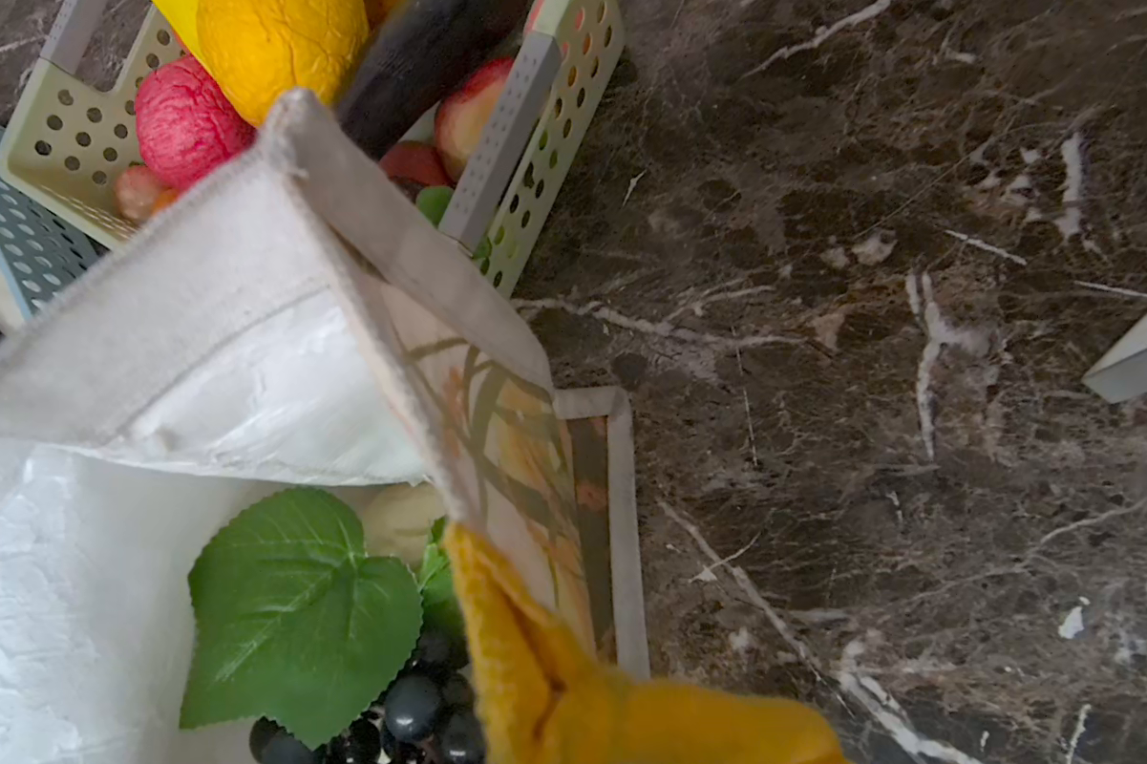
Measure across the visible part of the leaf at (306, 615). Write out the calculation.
Actual span ≈ 7.3 cm
Edges: (192, 601), (419, 630)
Span in the image = sqrt((419 - 192)^2 + (630 - 601)^2) = 229 px
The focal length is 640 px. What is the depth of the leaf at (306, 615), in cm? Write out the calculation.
Depth = focal length * actual span / span in the image = 640 * 7.3 / 229 = 20.4 cm
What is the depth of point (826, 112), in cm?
28.2
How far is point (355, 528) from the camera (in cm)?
23.0
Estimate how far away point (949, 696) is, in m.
0.233
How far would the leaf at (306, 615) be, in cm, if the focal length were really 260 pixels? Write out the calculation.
Depth = focal length * actual span / span in the image = 260 * 7.3 / 229 = 8.3 cm
